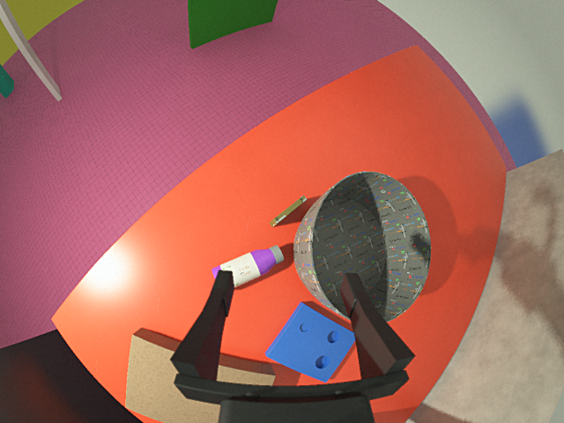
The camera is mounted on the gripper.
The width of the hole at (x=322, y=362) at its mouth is 30 millimetres.
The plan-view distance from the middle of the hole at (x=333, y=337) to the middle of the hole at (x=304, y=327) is 64 millimetres.
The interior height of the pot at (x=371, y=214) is 115 millimetres.
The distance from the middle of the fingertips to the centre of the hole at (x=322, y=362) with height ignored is 227 millimetres.
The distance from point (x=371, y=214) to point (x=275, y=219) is 216 millimetres.
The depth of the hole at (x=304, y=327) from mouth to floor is 3 millimetres.
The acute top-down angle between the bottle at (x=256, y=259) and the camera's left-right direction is 25 deg.
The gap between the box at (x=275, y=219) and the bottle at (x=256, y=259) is 32 millimetres.
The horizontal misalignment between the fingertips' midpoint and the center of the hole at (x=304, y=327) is 141 millimetres.
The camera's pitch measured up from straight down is 18 deg.
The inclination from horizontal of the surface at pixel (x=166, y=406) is 0 deg.
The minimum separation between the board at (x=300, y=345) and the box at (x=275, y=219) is 145 millimetres.
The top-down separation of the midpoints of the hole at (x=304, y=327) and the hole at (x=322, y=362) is 88 millimetres.
